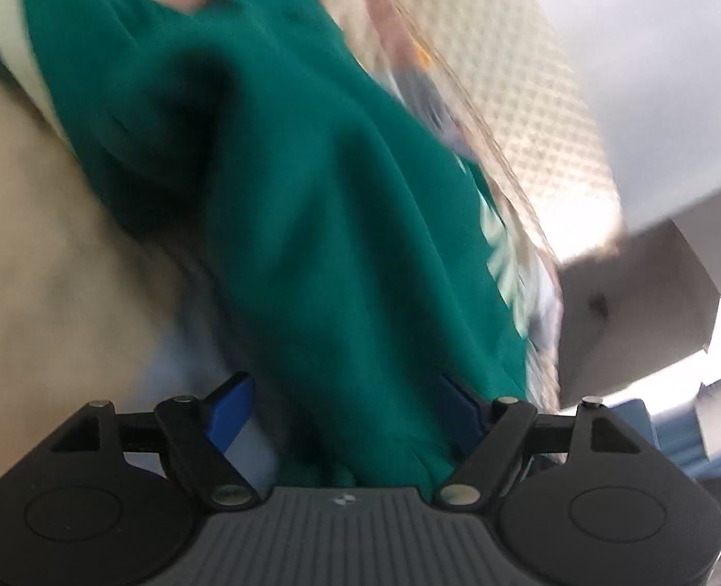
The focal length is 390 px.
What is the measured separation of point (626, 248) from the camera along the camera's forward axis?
52.87 inches

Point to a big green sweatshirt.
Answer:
[321, 197]

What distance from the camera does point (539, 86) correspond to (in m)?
0.888

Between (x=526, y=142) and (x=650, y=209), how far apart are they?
76.7 cm

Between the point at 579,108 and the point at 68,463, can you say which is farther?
the point at 579,108

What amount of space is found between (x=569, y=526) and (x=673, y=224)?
1819mm

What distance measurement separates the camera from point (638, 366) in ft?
4.402

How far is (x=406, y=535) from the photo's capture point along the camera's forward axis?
0.049 meters

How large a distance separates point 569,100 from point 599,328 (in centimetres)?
107.5

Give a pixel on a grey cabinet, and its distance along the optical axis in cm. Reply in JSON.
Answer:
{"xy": [631, 285], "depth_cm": 148.8}

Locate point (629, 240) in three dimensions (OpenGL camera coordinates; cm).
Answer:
(111.5, 21.5, -131.5)

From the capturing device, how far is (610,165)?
3.407 feet

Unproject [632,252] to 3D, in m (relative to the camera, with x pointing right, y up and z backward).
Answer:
(1.171, 0.170, -1.359)

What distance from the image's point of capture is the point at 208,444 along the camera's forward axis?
0.249 ft

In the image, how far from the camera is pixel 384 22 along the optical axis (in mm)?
528

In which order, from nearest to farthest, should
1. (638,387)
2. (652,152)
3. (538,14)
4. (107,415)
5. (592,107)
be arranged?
(107,415), (538,14), (592,107), (652,152), (638,387)

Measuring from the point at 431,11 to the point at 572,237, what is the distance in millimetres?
898

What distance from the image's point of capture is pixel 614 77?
0.922m

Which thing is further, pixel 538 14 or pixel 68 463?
pixel 538 14

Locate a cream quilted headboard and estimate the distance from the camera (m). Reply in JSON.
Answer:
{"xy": [529, 68], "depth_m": 0.855}
